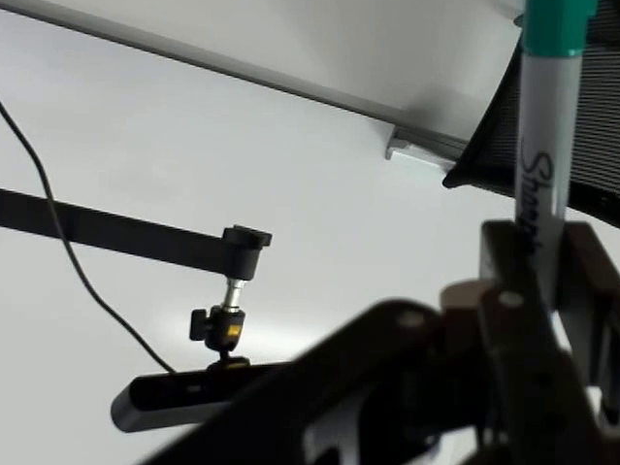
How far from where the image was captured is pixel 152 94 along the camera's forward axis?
1.116m

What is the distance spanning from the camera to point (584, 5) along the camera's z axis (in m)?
0.138

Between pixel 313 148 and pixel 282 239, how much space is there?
0.166 metres

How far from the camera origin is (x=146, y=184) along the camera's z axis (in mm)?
1147

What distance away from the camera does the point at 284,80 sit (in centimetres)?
117.4

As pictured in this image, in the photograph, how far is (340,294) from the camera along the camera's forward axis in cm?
130.9

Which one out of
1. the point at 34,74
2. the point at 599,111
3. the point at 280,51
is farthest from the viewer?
the point at 280,51

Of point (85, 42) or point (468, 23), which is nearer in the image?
point (85, 42)

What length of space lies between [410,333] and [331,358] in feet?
0.046

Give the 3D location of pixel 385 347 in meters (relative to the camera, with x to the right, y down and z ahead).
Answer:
(0.012, 0.018, 0.113)

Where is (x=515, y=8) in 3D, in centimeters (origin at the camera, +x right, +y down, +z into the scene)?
(38.6, -42.3, 128.4)

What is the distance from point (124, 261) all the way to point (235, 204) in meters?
0.191

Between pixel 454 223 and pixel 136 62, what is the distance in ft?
2.104

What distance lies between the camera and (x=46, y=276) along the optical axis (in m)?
1.142

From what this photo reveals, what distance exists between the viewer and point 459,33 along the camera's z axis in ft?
4.117

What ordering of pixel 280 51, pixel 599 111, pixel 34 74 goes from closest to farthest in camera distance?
pixel 599 111, pixel 34 74, pixel 280 51

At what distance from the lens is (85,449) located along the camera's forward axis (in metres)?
1.224

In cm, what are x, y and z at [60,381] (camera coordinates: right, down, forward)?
(-38.1, 23.0, 118.7)

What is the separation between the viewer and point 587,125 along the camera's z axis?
955 millimetres

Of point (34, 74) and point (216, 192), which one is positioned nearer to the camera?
point (34, 74)

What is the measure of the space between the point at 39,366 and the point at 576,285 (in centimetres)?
114.1

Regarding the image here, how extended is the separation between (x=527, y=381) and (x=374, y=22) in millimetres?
1167
